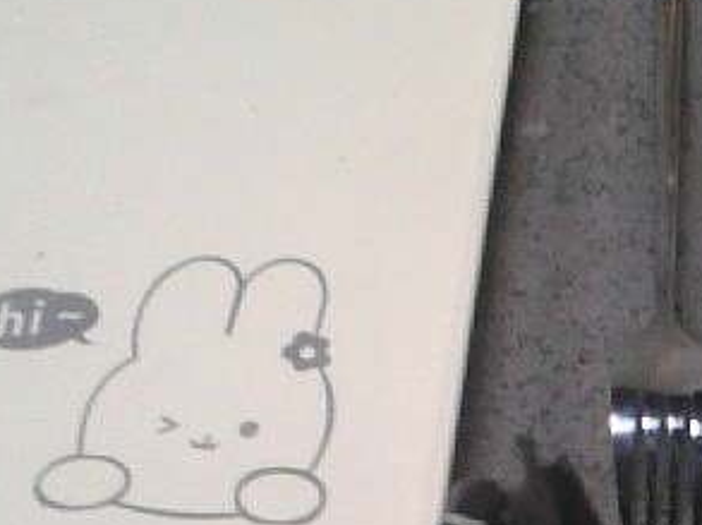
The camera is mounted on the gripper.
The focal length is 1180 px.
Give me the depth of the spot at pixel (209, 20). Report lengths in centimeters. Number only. 36.5
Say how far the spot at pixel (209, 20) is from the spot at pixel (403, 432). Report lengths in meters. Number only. 0.154
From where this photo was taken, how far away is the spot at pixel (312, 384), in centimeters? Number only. 28.8
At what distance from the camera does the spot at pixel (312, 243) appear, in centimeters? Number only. 31.1
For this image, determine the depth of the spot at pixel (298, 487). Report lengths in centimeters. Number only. 27.3
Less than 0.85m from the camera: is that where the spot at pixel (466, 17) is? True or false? True
